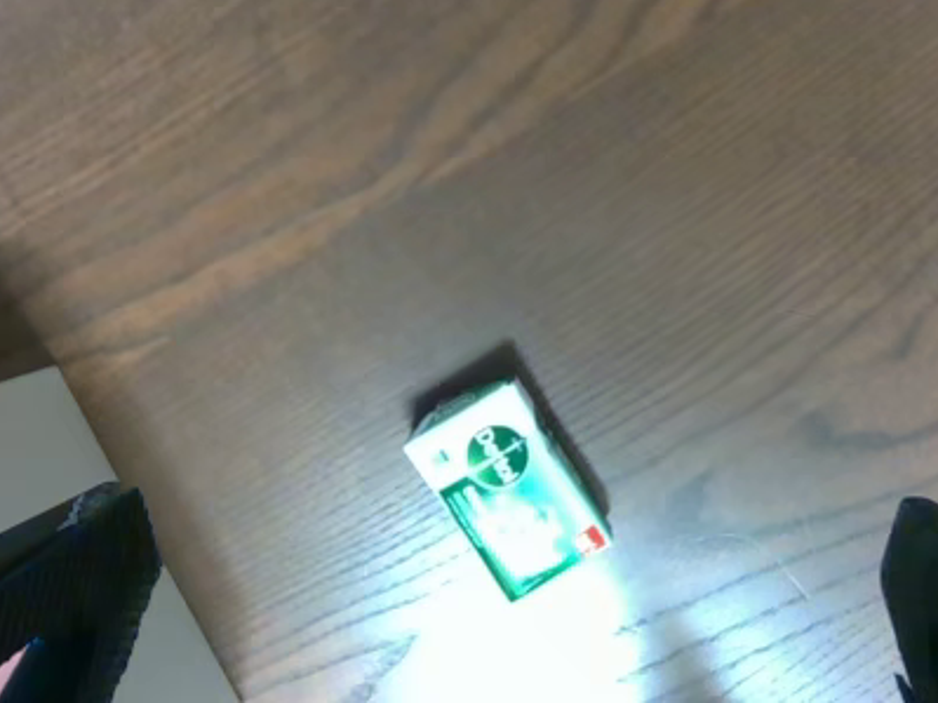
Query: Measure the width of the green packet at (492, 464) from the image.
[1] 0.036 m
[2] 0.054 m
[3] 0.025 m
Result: [2] 0.054 m
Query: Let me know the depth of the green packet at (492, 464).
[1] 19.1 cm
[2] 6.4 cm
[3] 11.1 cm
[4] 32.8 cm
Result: [4] 32.8 cm
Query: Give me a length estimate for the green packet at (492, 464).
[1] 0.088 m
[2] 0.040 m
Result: [1] 0.088 m
